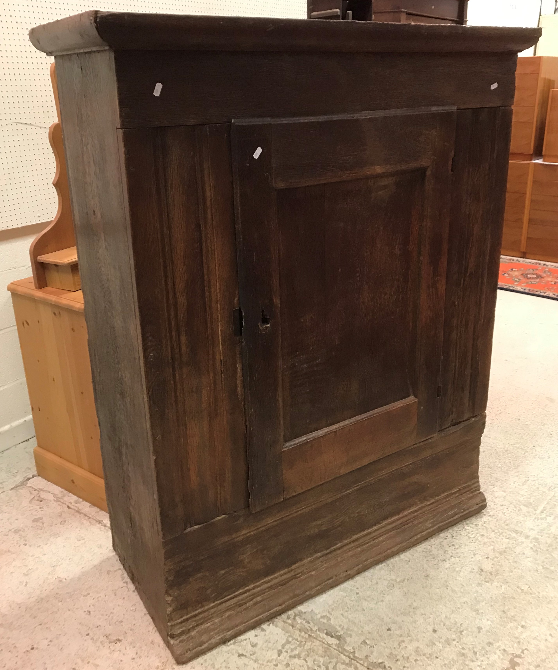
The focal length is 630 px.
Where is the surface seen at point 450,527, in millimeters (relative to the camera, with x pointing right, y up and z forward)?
(475, -533, 1747)

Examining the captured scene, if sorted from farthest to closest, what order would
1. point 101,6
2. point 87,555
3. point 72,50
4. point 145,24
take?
point 101,6 > point 87,555 > point 72,50 > point 145,24

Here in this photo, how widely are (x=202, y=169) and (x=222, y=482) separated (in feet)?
2.10

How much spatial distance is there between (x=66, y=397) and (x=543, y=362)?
1.98m

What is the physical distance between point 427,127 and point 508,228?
3097mm

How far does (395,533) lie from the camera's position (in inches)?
65.2

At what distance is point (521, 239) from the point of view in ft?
13.6

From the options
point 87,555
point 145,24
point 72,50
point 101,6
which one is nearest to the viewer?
point 145,24

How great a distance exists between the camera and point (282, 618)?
4.79 feet

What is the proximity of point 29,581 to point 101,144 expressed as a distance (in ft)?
3.64

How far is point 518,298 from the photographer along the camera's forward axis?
3504 millimetres

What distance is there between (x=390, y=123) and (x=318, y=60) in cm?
21

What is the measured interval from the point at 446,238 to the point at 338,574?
855mm

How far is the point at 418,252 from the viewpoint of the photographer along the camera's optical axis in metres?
1.45

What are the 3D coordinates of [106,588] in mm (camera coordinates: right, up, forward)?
(-427, -626, 1563)

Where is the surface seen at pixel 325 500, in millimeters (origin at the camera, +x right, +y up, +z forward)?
(112, -395, 1507)

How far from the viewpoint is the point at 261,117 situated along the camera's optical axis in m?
1.14

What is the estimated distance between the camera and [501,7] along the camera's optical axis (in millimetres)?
4734

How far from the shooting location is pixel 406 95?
1.31m

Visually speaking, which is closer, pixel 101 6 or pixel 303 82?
pixel 303 82

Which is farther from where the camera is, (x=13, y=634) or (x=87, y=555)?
(x=87, y=555)

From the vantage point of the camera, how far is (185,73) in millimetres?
1046

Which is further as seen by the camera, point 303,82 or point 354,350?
point 354,350
